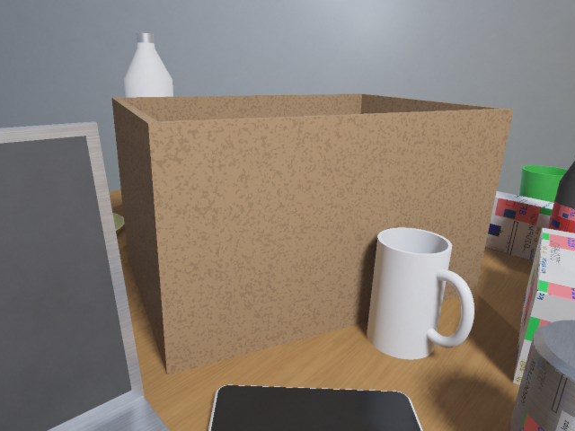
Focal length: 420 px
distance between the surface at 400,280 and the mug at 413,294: 1.7 cm
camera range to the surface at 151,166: 30.7 cm
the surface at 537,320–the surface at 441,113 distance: 20.2 cm
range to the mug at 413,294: 38.5 cm
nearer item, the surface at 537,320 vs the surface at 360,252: the surface at 537,320
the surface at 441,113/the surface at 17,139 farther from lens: the surface at 441,113
